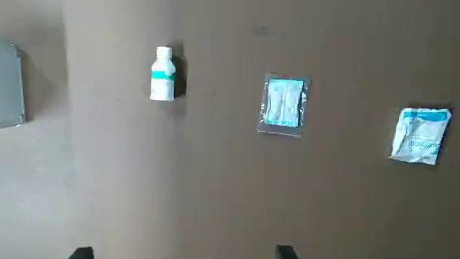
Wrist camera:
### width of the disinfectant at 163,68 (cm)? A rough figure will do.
4 cm.

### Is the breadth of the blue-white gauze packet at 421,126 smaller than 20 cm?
Yes.

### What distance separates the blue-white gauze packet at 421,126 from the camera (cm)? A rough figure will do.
60 cm.

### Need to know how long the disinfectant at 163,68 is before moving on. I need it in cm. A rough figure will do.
10 cm.

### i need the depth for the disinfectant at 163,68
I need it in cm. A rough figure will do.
57 cm.

